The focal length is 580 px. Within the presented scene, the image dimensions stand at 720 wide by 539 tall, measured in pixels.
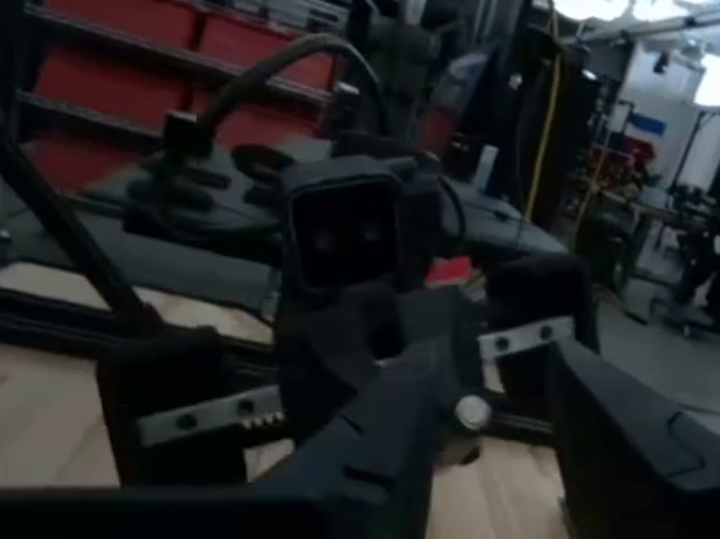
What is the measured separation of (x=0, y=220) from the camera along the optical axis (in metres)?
2.653

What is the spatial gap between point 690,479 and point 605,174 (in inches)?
193.94

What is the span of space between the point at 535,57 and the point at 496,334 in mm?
1040

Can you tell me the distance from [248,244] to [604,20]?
186.80 inches

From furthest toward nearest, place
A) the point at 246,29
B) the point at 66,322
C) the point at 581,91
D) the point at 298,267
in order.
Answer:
the point at 581,91 > the point at 246,29 > the point at 66,322 > the point at 298,267

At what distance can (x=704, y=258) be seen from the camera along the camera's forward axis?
4.015 m

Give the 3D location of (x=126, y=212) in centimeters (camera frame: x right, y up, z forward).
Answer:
(-33.0, 8.1, 86.2)

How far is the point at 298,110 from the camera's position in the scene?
2.395m

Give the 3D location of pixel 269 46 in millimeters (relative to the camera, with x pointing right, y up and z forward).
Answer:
(-348, 876, 2299)

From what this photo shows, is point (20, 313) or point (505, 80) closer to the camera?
point (20, 313)

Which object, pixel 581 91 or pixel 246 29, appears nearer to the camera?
pixel 246 29

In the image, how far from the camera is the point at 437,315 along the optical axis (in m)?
0.208

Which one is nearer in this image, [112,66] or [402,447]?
[402,447]

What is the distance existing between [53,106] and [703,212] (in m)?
4.015

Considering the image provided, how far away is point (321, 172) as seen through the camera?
23.7cm

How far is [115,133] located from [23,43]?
464 mm

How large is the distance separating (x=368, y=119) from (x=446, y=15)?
12.1 cm

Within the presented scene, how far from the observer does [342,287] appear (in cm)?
23.7

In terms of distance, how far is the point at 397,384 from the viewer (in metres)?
0.083

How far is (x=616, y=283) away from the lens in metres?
4.326

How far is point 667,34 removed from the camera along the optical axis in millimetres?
4500

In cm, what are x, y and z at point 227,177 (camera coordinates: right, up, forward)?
(-24.6, 17.4, 111.8)

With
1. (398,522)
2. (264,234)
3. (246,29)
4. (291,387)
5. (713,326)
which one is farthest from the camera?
(713,326)
